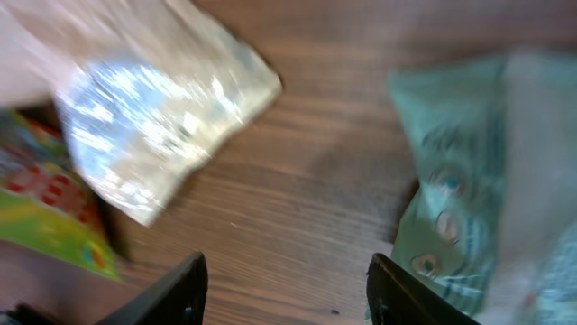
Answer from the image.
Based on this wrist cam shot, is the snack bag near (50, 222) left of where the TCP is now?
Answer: yes
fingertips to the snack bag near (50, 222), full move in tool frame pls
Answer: 174 mm left / 59 mm down / 102 mm forward
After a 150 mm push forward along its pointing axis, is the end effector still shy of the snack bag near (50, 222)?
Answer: no
